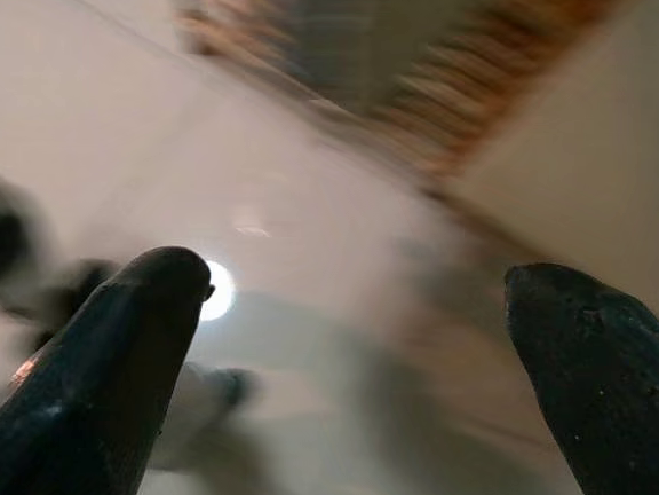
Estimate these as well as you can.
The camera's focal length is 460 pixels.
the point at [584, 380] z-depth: 7.5 cm.
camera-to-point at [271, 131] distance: 89.3 cm.
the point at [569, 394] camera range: 7.9 cm.
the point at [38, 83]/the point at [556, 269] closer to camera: The point at [556, 269].
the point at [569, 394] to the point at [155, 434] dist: 7.1 cm.
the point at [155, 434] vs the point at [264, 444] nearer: The point at [155, 434].
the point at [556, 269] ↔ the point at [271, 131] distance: 85.4 cm.
